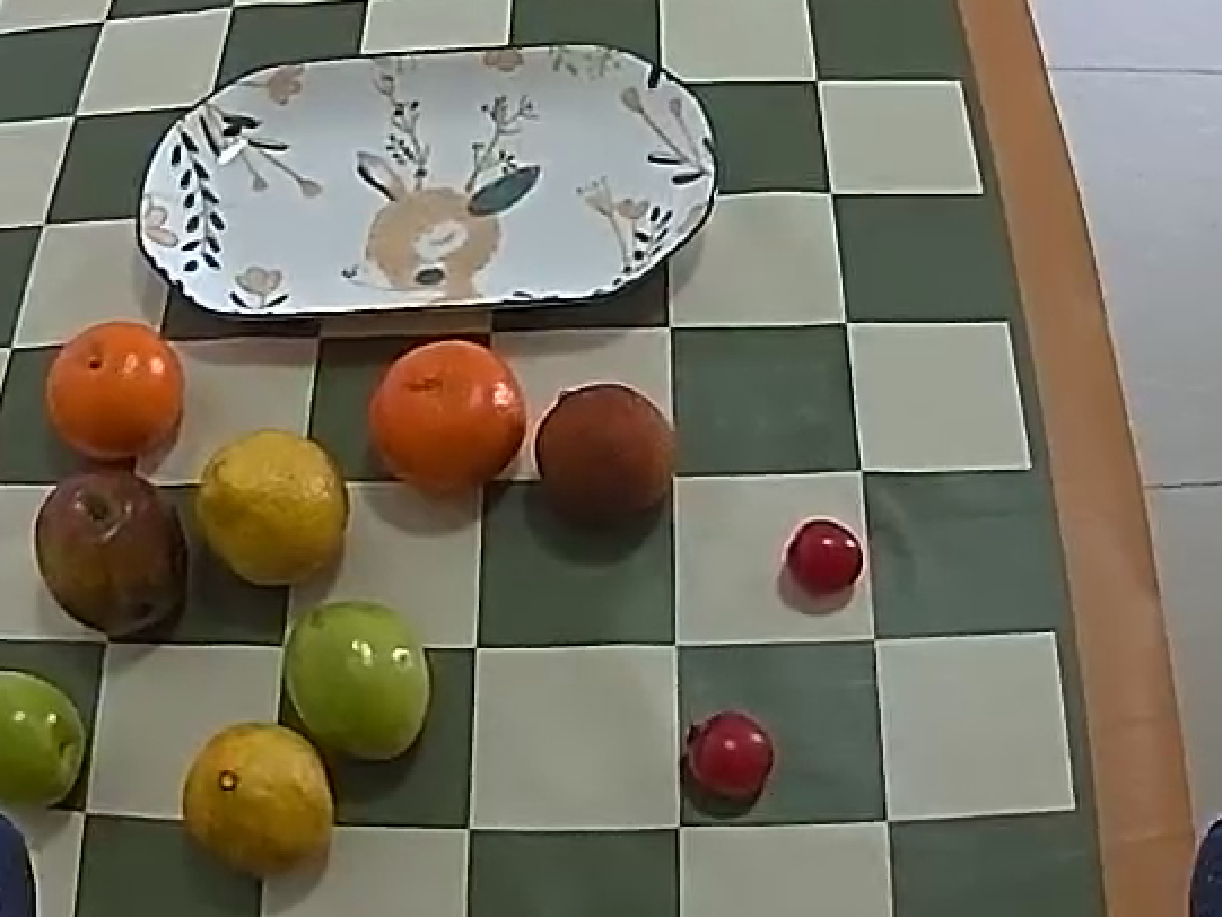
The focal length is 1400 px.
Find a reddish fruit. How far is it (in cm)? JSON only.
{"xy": [728, 757], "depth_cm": 50.7}
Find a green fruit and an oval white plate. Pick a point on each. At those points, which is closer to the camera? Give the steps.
Green fruit: at (351, 667), depth: about 50.1 cm
Oval white plate: at (414, 177), depth: about 66.8 cm
Compare the depths: 50.1 < 66.8
Answer: green fruit
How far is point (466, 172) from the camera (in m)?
0.668
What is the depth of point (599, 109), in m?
0.677
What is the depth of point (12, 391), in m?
0.627
